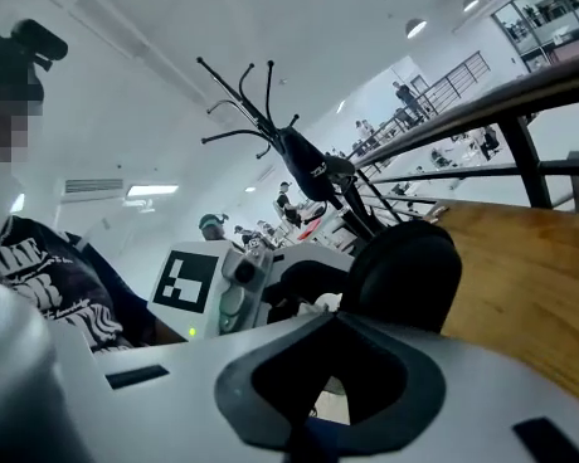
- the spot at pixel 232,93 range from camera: 63.3 cm
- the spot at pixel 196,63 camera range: 214.3 cm
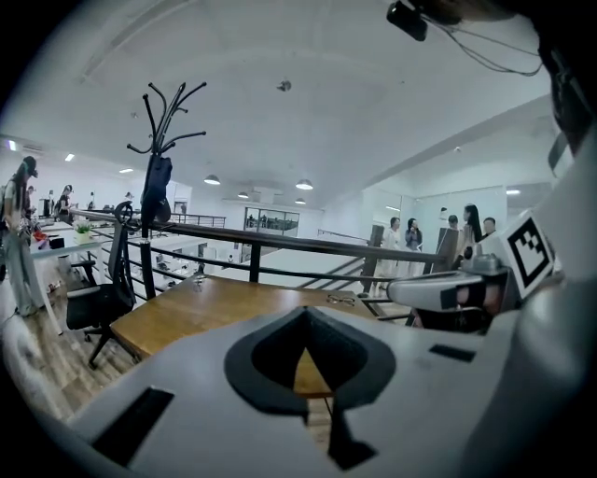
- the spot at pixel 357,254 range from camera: 89.8 cm
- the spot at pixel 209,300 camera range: 53.1 cm
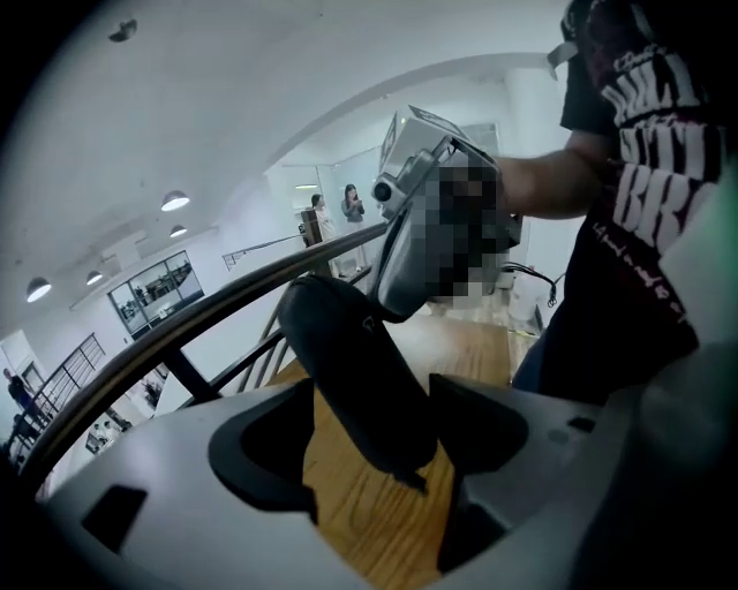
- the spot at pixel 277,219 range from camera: 287.7 cm
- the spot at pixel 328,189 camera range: 362.8 cm
